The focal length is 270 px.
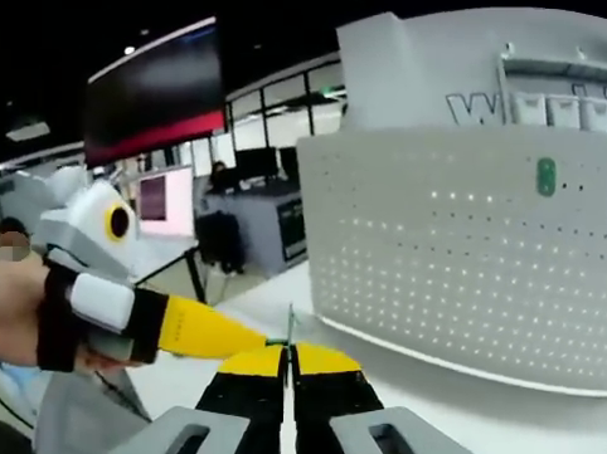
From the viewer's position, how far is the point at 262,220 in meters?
2.556

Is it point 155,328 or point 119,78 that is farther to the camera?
point 119,78

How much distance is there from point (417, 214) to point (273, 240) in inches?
88.49

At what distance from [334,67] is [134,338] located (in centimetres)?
408.1

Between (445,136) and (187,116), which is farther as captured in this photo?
(187,116)

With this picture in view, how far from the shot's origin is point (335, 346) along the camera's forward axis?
463 millimetres

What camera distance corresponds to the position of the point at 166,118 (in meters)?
0.624

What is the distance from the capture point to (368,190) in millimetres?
392

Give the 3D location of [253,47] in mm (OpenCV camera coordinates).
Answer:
(-659, -2506, 3057)

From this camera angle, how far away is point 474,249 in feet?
0.983

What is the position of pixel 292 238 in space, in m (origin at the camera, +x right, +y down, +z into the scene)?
(-0.105, 0.113, 2.641)

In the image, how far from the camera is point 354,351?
0.444 metres

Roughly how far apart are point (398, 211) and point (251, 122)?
486.0cm

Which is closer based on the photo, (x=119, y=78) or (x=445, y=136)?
(x=445, y=136)

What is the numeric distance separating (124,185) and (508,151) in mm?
4905

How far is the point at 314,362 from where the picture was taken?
3.52 inches

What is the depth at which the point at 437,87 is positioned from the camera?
217.6cm

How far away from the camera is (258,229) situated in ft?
8.579

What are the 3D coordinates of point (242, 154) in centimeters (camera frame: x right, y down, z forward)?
(-71.3, -85.9, 300.0)

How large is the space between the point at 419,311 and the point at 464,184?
0.680ft

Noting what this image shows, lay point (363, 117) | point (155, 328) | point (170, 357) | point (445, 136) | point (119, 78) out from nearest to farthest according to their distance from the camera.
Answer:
point (155, 328), point (445, 136), point (170, 357), point (119, 78), point (363, 117)

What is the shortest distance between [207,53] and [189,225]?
1.662 feet

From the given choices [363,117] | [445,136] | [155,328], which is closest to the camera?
[155,328]
